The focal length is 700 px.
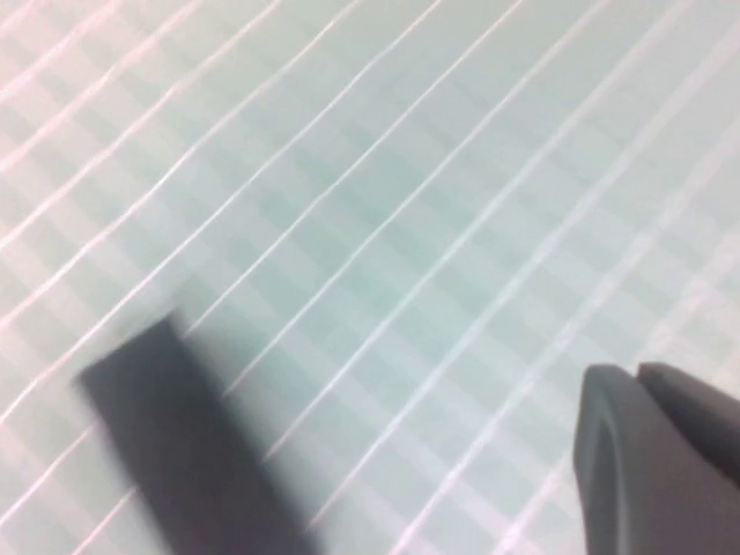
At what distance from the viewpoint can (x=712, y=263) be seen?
1.665 ft

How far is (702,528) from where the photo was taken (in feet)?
0.23

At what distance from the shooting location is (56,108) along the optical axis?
539 mm

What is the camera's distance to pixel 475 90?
0.56m

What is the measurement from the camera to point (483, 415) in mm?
460

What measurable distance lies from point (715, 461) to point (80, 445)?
420 millimetres

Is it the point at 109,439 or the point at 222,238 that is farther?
the point at 222,238

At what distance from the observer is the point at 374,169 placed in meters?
0.53

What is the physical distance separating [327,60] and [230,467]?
13.02 inches

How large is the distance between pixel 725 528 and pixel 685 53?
595mm

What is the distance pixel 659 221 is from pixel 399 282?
0.20 meters

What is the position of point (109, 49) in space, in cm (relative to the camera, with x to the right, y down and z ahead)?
(-20.5, -19.3, 56.2)

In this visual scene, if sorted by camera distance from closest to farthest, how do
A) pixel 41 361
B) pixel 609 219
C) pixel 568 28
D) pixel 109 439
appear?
1. pixel 109 439
2. pixel 41 361
3. pixel 609 219
4. pixel 568 28

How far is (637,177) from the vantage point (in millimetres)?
532

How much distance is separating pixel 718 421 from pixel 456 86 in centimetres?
49.7

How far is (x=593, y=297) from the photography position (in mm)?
495

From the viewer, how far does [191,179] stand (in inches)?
20.33

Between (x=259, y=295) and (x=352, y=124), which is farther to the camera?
(x=352, y=124)

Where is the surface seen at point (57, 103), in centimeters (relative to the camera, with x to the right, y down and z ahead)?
(-23.7, -14.4, 54.1)

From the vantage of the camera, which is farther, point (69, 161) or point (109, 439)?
point (69, 161)

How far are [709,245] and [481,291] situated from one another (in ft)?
0.56

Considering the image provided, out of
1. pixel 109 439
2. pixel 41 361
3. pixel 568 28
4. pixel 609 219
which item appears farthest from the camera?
pixel 568 28

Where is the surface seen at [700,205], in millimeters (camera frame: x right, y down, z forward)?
(246, -65, 524)
